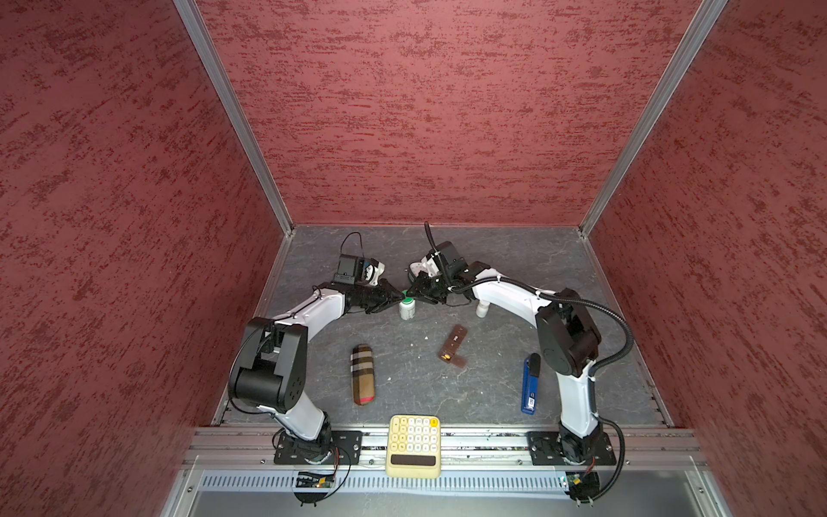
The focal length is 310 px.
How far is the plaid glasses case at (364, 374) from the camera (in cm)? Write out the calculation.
Opposite edges: (362, 343), (365, 404)
True size ≈ 16.0 cm
Size in pixels = sqrt((365 - 362)^2 + (404 - 343)^2) = 61 px
Distance = focal length * true size / size in pixels = 310 * 16.0 / 61 = 81.3 cm
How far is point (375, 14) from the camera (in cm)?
72.5
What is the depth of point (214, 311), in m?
0.844
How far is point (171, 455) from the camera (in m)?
0.711
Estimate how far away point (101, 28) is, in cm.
54.4
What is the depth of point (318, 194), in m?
1.156
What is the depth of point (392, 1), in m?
0.706
